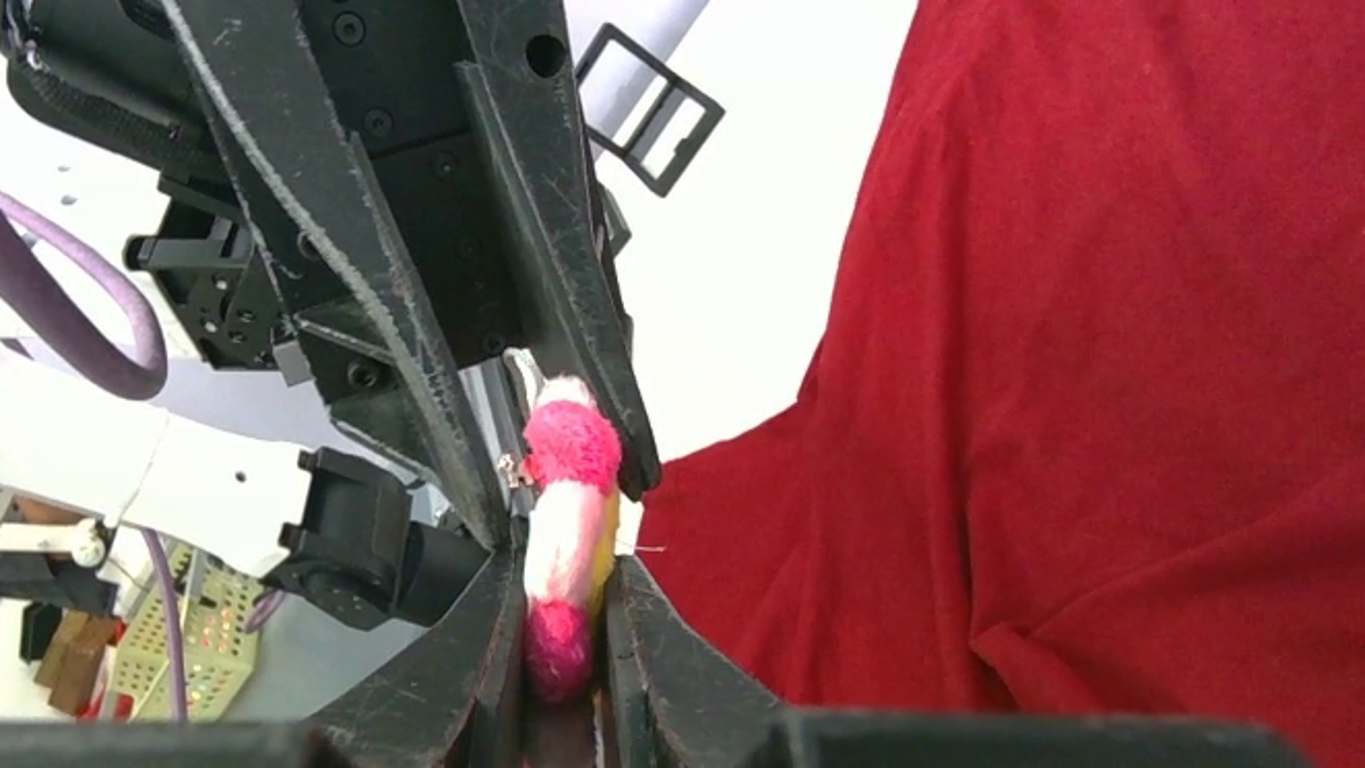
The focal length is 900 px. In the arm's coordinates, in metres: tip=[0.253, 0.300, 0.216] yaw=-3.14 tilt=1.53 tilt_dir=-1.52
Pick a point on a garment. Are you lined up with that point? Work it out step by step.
Garment: pixel (1089, 502)
Spot straight below the gripper: (564, 571)
Gap right in the image: about 0.020 m
Gap up in the image: about 0.089 m
Image right, in the arm's axes = (cos(yaw), sin(yaw)) = (cos(-3.14), sin(-3.14)) = (-1.000, -0.002)
Image up, in the arm's axes = (-sin(yaw), cos(yaw)) = (0.002, -1.000)
Move = gap right * image right + gap up * image up = 0.020 * (-1.000, -0.002) + 0.089 * (0.002, -1.000) = (-0.020, -0.089) m
Goal = tip + move = (0.253, 0.300) + (-0.020, -0.089) = (0.233, 0.211) m
Distance to move = sqrt((-0.020)^2 + (-0.089)^2) = 0.091 m
Lined up (within 0.02 m)? 0.091 >= 0.02, so no
